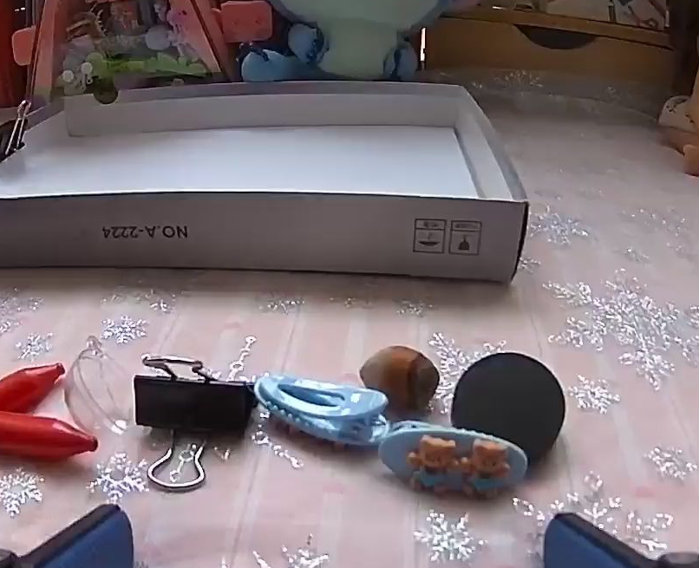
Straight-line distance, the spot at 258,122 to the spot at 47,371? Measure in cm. 30.1 centimetres
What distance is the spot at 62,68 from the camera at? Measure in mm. 474 millimetres
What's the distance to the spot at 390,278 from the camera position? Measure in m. 0.261 metres
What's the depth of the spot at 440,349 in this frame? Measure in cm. 22.3 centimetres
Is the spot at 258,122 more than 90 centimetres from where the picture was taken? no
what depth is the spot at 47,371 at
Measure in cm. 19.1 centimetres
